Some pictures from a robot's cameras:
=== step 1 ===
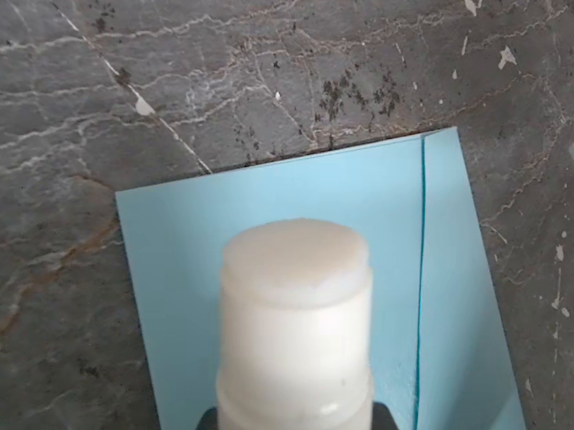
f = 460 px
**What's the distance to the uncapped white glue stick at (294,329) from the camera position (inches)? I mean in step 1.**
Approximately 2.4 inches.

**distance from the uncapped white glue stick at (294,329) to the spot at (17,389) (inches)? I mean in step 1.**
Approximately 2.6 inches.

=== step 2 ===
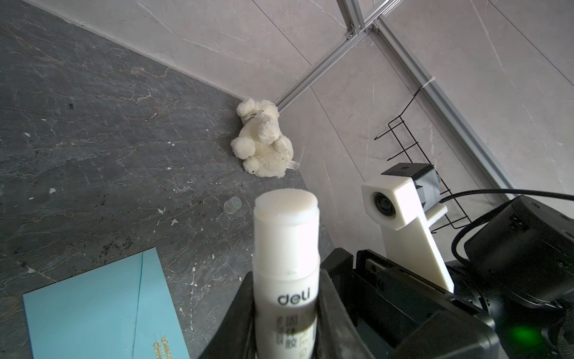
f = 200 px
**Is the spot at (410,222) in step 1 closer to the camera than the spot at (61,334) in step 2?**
Yes.

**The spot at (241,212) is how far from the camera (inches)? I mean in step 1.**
Approximately 4.7 inches.

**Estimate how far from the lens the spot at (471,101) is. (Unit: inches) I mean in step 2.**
Approximately 21.6 inches.

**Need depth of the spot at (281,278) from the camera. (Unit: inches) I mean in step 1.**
Approximately 2.5 inches.

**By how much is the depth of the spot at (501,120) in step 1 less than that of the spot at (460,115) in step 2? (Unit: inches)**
14.7 inches.

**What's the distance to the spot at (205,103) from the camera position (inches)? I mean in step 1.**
Approximately 4.6 inches.

